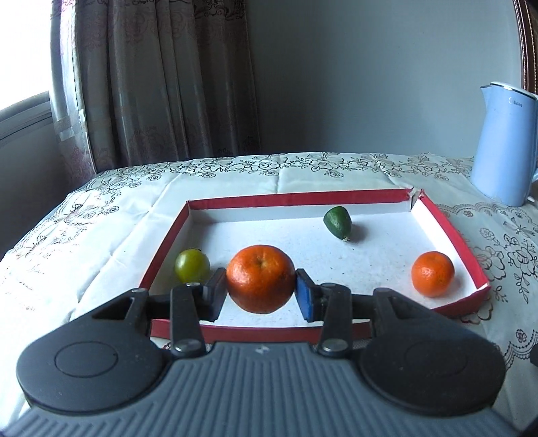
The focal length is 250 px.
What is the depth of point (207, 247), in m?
0.282
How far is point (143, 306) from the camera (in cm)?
8.3
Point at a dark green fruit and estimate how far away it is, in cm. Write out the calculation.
Position in the image: (337, 222)
Endpoints: (330, 208), (349, 238)
Size in pixels = sqrt((349 - 330)^2 + (238 - 208)^2) = 36 px
Physical size: about 3.9 cm
Depth = focal length * physical size / size in pixels = 250 * 3.9 / 36 = 27.1 cm
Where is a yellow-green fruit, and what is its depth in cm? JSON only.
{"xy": [192, 266], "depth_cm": 22.1}
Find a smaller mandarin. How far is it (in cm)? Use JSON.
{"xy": [433, 274], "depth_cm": 17.6}
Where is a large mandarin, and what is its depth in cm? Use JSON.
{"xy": [261, 279], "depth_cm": 12.2}
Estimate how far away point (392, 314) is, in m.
0.073
